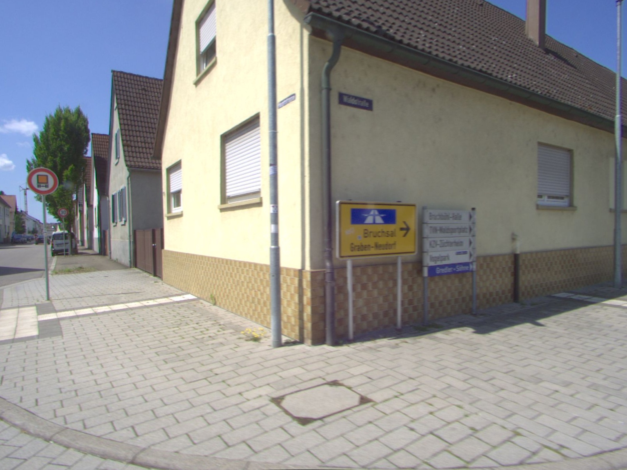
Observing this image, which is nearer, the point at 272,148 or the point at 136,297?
the point at 272,148

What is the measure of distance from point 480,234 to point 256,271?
12.9 ft

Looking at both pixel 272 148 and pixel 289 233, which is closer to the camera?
pixel 272 148

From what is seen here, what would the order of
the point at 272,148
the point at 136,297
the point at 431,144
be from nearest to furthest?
the point at 272,148 < the point at 431,144 < the point at 136,297

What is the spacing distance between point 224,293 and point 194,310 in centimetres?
62

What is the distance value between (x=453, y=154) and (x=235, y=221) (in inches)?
150

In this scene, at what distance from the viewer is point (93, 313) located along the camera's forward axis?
710cm

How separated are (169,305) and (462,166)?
6013 millimetres

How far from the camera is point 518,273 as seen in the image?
731cm

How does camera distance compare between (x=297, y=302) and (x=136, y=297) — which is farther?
(x=136, y=297)

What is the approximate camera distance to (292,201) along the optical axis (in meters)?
5.14

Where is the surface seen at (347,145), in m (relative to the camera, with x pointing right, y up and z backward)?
(0.44, 1.13, -5.09)

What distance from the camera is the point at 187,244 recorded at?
9314mm

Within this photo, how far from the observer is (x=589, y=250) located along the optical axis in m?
9.12

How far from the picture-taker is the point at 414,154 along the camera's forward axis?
5744 mm

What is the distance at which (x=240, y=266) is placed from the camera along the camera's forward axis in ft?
21.4

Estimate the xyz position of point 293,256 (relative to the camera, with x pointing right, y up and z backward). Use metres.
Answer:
(-0.28, -0.27, -5.15)

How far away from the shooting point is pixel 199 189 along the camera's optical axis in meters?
8.37

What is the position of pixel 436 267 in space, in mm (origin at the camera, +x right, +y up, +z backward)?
(1876, -479, -5906)

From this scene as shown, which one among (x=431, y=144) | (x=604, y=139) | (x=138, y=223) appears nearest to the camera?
(x=431, y=144)

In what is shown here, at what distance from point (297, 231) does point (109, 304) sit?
516 cm

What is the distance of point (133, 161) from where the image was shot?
1622 centimetres

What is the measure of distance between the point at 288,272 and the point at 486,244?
3.85 metres
